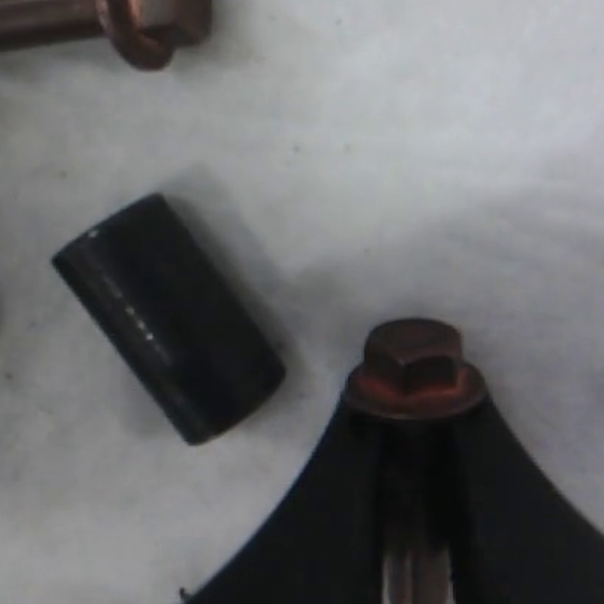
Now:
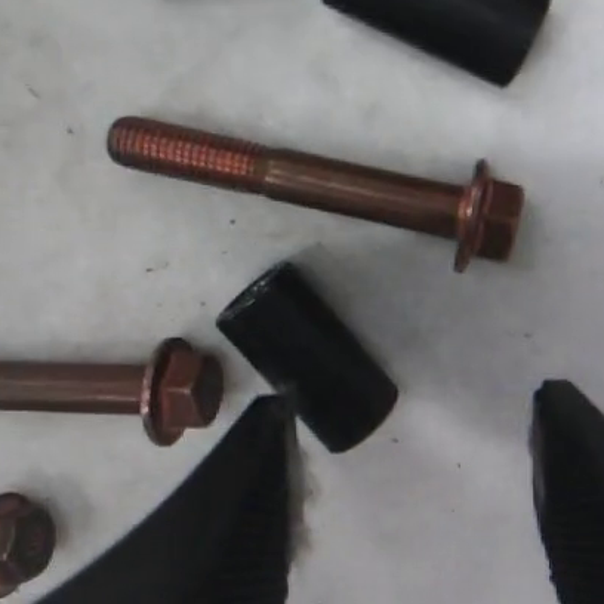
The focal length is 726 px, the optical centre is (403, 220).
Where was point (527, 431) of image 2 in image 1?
on the gripper
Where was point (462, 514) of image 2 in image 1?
hidden
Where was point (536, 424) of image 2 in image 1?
on the gripper
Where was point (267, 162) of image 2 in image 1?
out of view
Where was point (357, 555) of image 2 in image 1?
hidden
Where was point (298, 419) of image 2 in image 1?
on the gripper
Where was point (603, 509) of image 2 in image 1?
on the gripper
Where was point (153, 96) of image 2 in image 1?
out of view
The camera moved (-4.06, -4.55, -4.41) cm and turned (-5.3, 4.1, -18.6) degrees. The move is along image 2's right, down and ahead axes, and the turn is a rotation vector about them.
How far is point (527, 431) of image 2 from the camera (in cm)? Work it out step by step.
In image 1: it moves with the camera, so can't triangulate
Depth ≈ 9.9 cm
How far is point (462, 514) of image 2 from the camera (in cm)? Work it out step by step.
In image 1: hidden, so can't triangulate
Depth ≈ 16.8 cm
